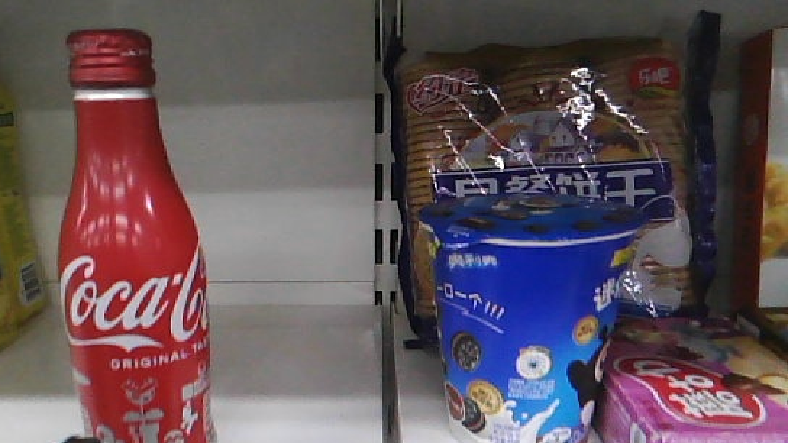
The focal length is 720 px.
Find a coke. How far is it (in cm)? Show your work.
Position in the image: (129, 262)
Opposite edges: (62, 295), (205, 286)
Apparent span = √((205 - 62)² + (295 - 286)²) = 143 px
True span ≈ 4.9 cm
Distance from the camera = focal length × true span / apparent span = 720 × 4.9 / 143 = 24.7 cm
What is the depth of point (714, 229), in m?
0.481
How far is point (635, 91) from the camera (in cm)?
42.5
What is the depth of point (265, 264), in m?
0.566
